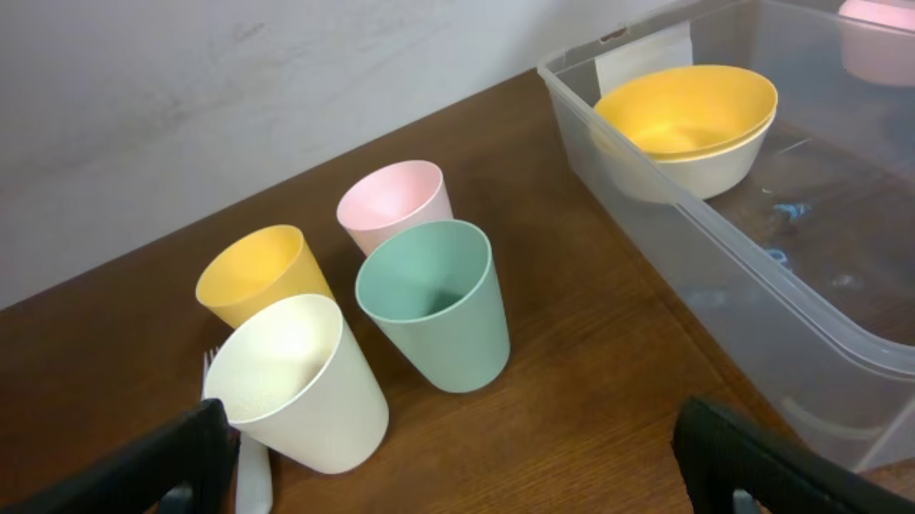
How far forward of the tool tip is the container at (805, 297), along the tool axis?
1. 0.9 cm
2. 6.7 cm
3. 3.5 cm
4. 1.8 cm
2
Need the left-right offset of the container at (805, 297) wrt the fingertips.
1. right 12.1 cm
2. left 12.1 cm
1
